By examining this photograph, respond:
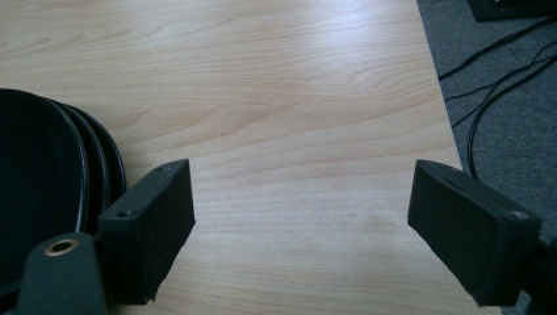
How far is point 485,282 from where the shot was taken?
6.5 centimetres

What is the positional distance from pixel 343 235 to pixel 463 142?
0.919 metres

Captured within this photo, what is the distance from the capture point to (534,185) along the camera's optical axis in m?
0.784

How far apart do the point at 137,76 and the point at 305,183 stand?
0.163 m

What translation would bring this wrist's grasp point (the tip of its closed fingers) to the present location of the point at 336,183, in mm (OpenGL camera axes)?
(23, -8, -44)

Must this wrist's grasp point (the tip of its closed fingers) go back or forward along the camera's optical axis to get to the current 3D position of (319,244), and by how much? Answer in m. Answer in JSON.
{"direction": "forward", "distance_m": 0.030}

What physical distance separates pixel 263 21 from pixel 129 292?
0.727ft

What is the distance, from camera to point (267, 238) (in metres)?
0.148

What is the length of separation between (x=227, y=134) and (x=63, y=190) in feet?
0.297

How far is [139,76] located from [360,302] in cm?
21.8

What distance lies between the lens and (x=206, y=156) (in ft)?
0.585

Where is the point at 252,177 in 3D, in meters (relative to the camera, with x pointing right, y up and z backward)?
(-0.015, -0.012, -0.166)

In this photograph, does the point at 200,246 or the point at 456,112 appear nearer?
the point at 200,246

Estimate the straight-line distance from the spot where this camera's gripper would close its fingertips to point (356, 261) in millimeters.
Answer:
57

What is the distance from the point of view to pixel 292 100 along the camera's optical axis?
0.621 ft

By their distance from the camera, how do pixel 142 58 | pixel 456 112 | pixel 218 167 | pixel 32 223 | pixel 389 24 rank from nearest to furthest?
pixel 32 223 < pixel 218 167 < pixel 389 24 < pixel 142 58 < pixel 456 112

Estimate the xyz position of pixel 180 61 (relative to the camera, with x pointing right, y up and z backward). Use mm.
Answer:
(-77, 77, -227)

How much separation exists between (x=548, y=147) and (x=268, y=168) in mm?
1033

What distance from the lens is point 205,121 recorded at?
7.58 inches

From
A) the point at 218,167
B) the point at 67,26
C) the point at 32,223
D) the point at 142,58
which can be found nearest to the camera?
the point at 32,223

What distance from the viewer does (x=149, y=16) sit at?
266 mm

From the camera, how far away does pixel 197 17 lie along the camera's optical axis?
25.2cm

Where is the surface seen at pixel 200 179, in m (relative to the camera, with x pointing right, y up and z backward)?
(-0.047, -0.013, -0.171)

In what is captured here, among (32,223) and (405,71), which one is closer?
(32,223)

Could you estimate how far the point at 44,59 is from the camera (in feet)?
0.847

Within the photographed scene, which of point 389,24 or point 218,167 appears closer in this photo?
point 218,167

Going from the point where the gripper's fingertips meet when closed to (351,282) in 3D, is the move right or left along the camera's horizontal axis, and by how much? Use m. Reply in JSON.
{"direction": "right", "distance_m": 0.025}
